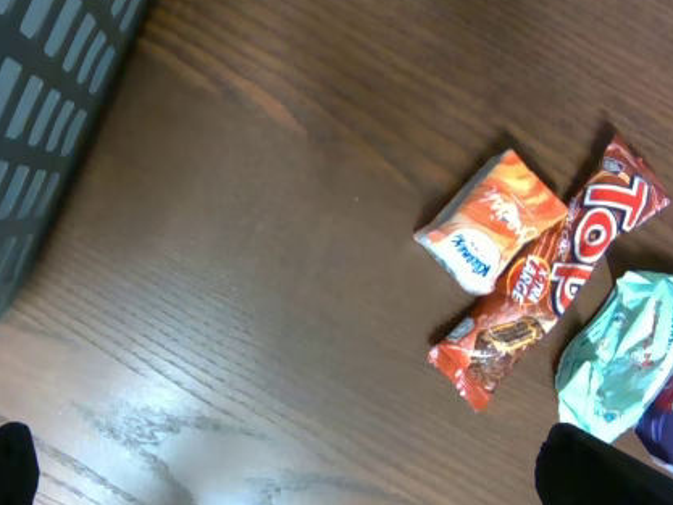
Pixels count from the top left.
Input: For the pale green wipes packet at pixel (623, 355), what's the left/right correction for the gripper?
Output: Right: 0.200 meters
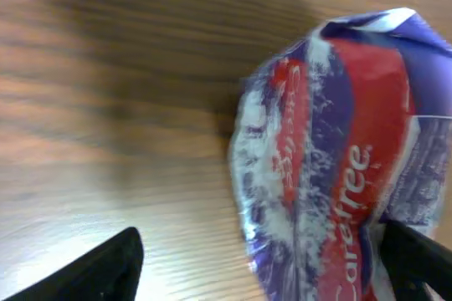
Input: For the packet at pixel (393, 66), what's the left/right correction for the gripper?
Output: Right: 0.047 meters
